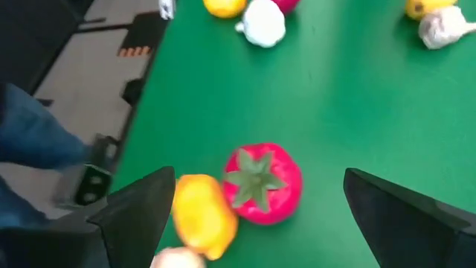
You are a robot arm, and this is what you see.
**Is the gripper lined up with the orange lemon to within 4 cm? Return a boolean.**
false

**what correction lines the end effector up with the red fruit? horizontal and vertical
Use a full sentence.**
In the plane at right angles to the fingers, the tool must move to align with the red fruit by 1 cm to the right and 4 cm down.

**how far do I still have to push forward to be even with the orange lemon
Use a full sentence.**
Along where the gripper points, the separation between its tips and the orange lemon is 6 cm.

